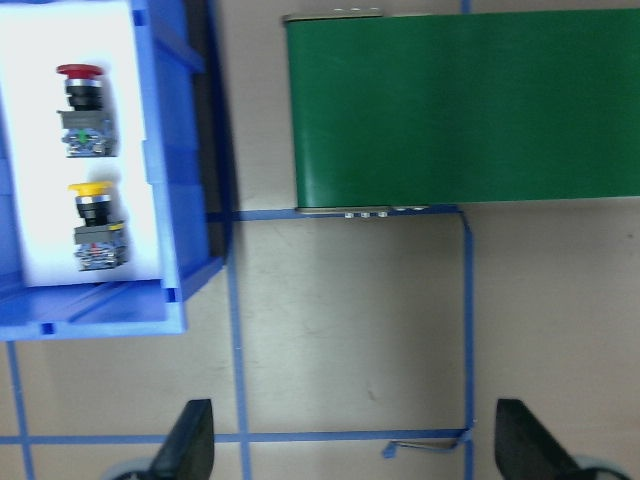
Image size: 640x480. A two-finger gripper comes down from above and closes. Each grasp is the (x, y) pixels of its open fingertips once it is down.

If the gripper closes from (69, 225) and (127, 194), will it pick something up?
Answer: Yes

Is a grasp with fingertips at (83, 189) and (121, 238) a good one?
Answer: No

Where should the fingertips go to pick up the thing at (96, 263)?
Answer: [[75, 224], [132, 224]]

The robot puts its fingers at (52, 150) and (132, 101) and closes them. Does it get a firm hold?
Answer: Yes

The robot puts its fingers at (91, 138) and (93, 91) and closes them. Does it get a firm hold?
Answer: No

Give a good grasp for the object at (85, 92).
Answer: [[52, 105], [132, 125]]

